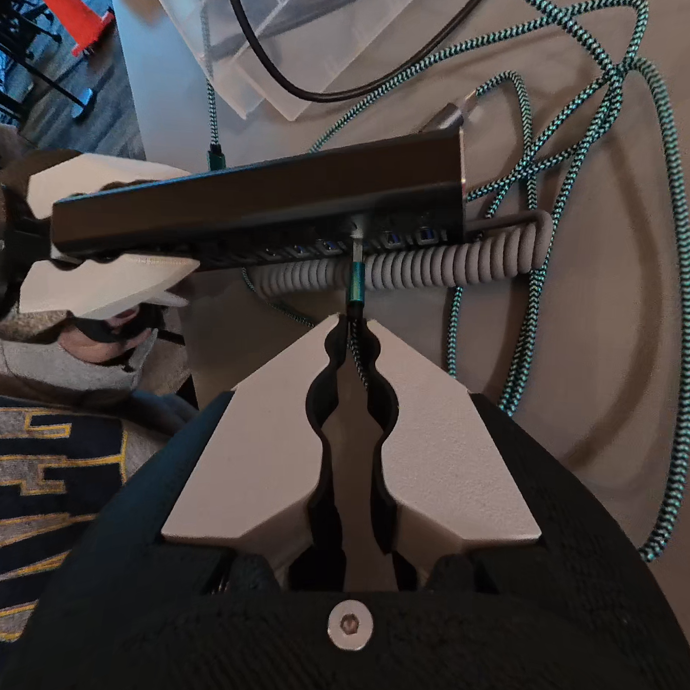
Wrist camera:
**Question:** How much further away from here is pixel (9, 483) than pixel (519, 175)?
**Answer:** approximately 70 millimetres

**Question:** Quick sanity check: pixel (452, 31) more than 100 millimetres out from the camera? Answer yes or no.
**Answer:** yes

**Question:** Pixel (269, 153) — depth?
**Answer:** approximately 262 millimetres

